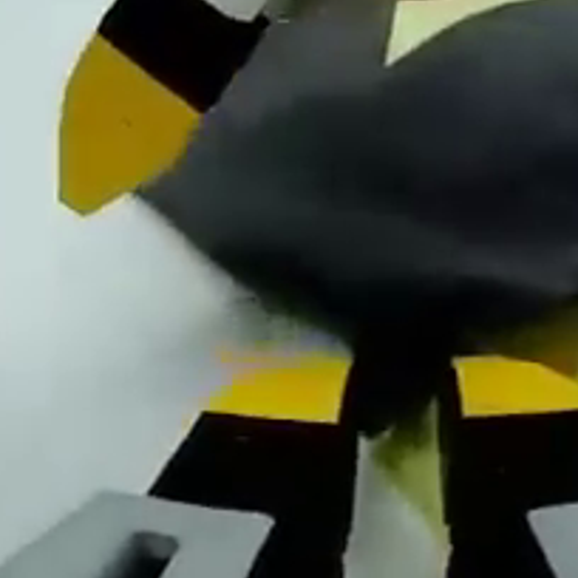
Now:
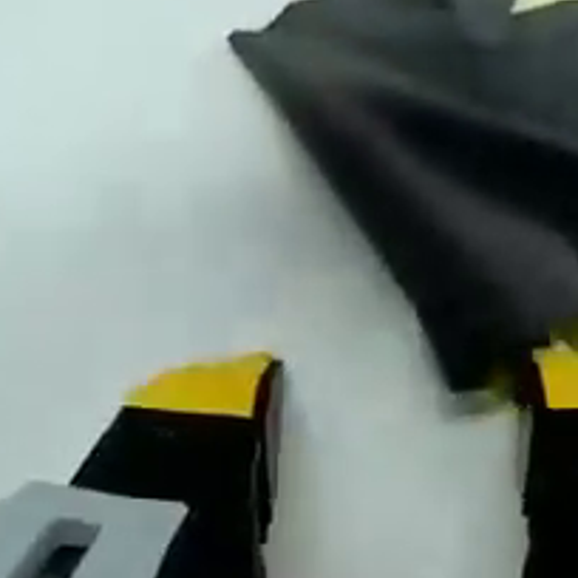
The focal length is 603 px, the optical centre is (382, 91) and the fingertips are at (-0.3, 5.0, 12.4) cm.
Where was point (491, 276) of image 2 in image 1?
[436, 324]
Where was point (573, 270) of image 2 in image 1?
[514, 293]
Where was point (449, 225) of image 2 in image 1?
[383, 288]
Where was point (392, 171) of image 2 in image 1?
[308, 254]
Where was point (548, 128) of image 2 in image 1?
[453, 164]
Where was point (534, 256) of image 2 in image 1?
[471, 291]
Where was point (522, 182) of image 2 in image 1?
[442, 224]
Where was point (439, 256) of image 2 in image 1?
[381, 320]
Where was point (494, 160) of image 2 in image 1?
[409, 211]
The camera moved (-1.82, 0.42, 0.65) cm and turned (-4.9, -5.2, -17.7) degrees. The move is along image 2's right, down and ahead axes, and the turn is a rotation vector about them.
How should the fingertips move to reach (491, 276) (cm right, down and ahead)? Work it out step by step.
Same point in image 1: (436, 324)
Lens distortion: too large to triangulate
Estimated depth ~ 14.0 cm
Right of the camera ~ 2.7 cm
Down from the camera ~ 4.5 cm
Offset = (right, down, depth) - fingertips = (2.7, 4.5, 14.0) - (-0.3, 5.0, 12.4) = (3.0, -0.5, 1.6) cm
Would closing now pinch that exact spot? no
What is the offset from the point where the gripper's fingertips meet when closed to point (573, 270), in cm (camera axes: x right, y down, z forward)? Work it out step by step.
Same point in image 1: (514, 293)
Lens distortion: too large to triangulate
Estimated depth ~ 14.2 cm
Right of the camera ~ 4.8 cm
Down from the camera ~ 4.5 cm
Offset = (right, down, depth) - fingertips = (4.8, 4.5, 14.2) - (-0.3, 5.0, 12.4) = (5.1, -0.5, 1.8) cm
Would closing now pinch that exact spot? no
